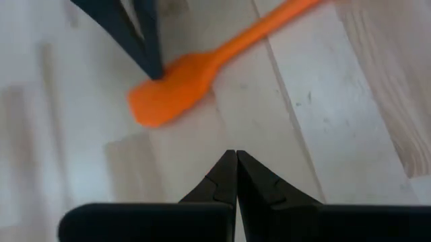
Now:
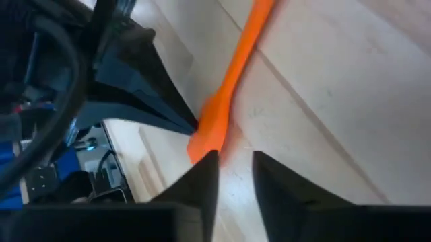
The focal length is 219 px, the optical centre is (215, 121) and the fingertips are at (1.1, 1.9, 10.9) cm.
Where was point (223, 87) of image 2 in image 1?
[217, 53]
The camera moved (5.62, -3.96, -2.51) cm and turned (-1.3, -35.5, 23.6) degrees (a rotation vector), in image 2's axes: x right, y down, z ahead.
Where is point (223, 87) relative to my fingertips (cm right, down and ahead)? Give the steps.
Match in image 1: (217, 53)
Lens distortion: small
Corrected for the turn = (217, 53) rotated by (1.3, 35.5, -23.6) degrees = (331, 9)
Shift in x = 331 − 223 = 108 px
Pixels from centre = 331 − 215 = 116 px
Depth = (focal length × move right − pixels from centre × move ahead) / shift = (219 × 5.62 − 116 × (-2.51)) / 108 = (1230.78 − (-291.16)) / 108 = 1521.94 / 108 = 14.1 cm
Right of the camera = (x − centre x) × depth / focal length = (223 − 215) × 14.1 / 219 = 0.5 cm
Down from the camera = (y − centre y) × depth / focal length = (87 − 121) × 14.1 / 219 = -2.2 cm
From the fingertips = (right, down, depth) − fingertips = (0.5, -2.2, 14.1) − (1.1, 1.9, 10.9) = (-0.6, -4.1, 3.2) cm
Between the fingers? no
